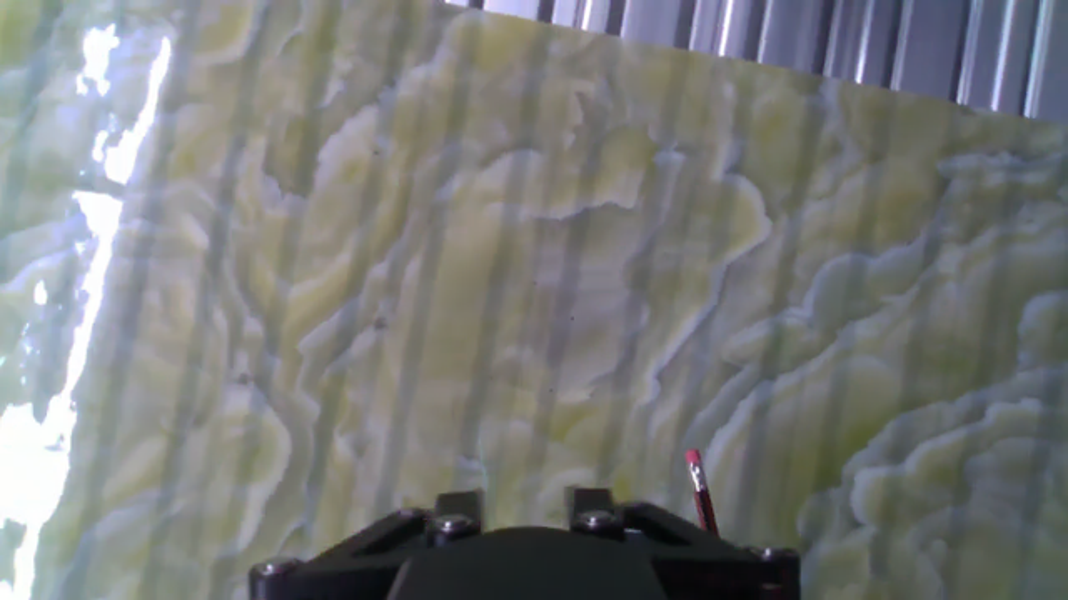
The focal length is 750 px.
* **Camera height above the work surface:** 420 millimeters
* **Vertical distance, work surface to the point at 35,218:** 0 millimeters
